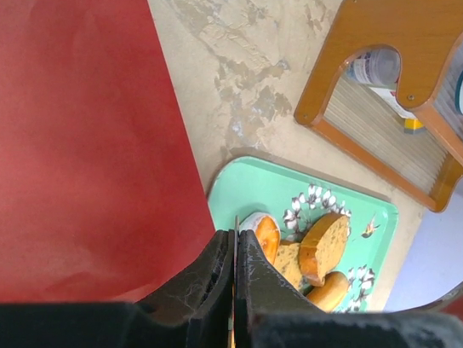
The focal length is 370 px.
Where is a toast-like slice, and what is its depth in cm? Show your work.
Position in the image: (322, 248)
Endpoints: (303, 276), (345, 215)
Size in pixels = √((345 - 303)² + (276 - 215)²) = 74 px
Physical size ≈ 11.6 cm
Distance = focal length · physical size / size in pixels = 370 · 11.6 / 74 = 58.0 cm
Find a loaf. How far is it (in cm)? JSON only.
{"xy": [284, 260], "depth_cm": 51.5}
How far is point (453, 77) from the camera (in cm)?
43.5
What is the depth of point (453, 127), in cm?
46.0
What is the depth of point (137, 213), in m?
0.32
